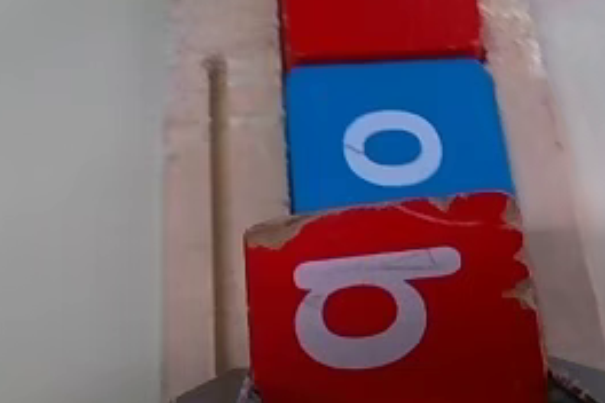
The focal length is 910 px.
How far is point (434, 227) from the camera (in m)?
0.10
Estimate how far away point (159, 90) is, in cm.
13.6
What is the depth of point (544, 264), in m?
0.12
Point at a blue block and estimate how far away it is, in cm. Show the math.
Pixel: (381, 131)
Endpoints: (288, 141), (498, 122)
Span in the image = sqrt((498 - 288)^2 + (141 - 122)^2) = 211 px
Physical span ≈ 3.0 cm
Depth = focal length * physical span / span in the image = 910 * 3.0 / 211 = 12.9 cm
